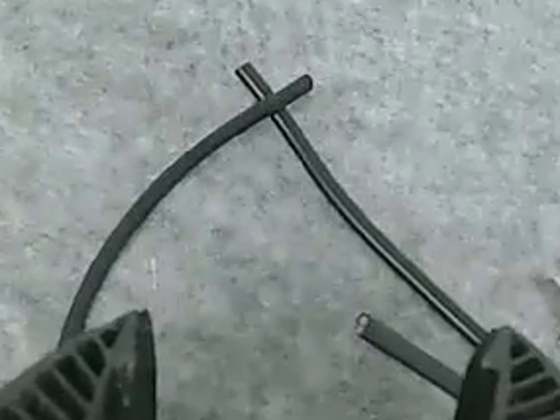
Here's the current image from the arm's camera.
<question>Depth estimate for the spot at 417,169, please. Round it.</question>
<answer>23 centimetres.</answer>
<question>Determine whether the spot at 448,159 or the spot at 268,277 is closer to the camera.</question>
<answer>The spot at 268,277.</answer>
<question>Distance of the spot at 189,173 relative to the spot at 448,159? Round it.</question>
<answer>7 centimetres.</answer>
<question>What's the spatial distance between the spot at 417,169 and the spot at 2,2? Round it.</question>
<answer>11 centimetres.</answer>
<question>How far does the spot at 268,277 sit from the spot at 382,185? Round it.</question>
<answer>4 centimetres.</answer>
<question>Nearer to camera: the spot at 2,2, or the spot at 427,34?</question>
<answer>The spot at 2,2.</answer>
